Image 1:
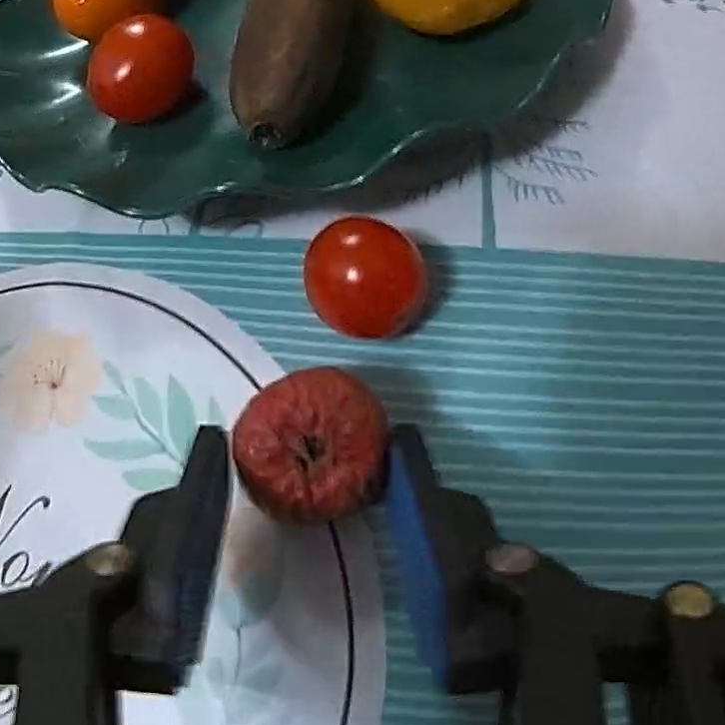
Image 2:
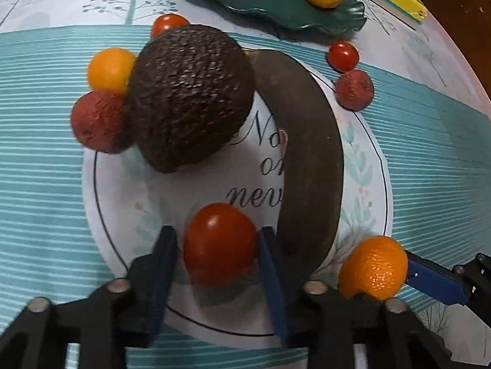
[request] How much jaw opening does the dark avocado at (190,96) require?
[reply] ~62 millimetres.
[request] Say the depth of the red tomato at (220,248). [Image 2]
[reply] ~106 millimetres.
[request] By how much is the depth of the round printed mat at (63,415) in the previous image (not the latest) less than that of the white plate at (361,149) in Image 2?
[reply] 30 millimetres.
